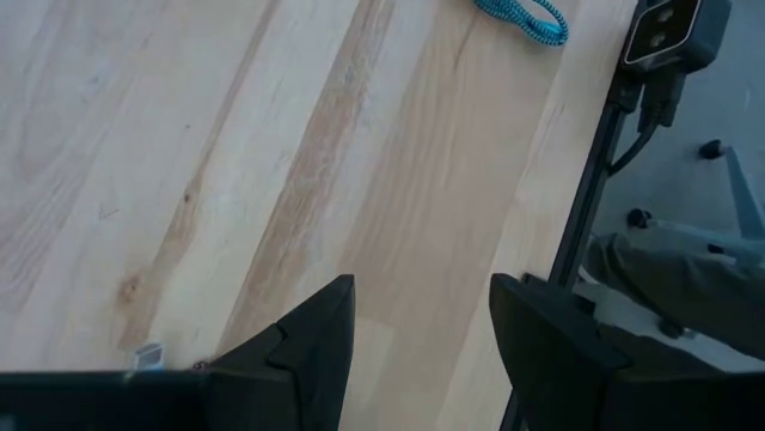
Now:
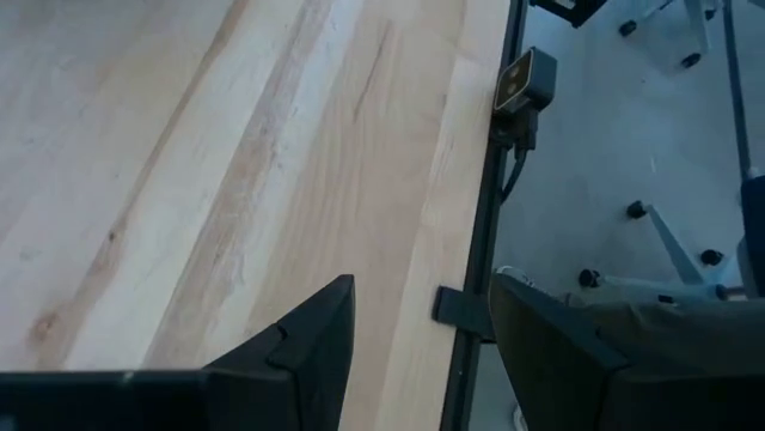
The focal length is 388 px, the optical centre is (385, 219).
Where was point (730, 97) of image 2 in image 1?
out of view
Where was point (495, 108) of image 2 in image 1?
[625, 61]
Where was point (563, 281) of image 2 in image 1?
[609, 220]
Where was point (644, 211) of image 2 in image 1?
[720, 153]
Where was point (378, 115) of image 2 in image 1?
[482, 62]
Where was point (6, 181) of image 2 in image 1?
[75, 128]
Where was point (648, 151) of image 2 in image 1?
[746, 81]
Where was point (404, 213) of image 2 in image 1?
[498, 187]
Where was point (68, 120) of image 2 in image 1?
[132, 54]
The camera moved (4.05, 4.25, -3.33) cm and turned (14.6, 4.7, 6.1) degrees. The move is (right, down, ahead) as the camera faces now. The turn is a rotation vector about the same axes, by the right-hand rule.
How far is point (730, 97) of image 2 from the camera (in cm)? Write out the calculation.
Same point in image 1: out of view, so can't triangulate
Depth by eye ~ 207.4 cm
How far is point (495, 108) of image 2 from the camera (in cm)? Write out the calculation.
Same point in image 1: (625, 61)
Lens distortion: small
Without the rotation = (625, 61) rotated by (-14.6, -4.7, -6.1) degrees = (557, 152)
Shift in x = 557 - 495 = 62 px
Pixels from centre = 557 - 385 = 172 px
Depth = (focal length * move right - pixels from centre * move ahead) / shift = (388 * 4.05 - 172 * (-3.33)) / 62 = (1571.4 - (-572.76)) / 62 = 2144.16 / 62 = 34.6 cm
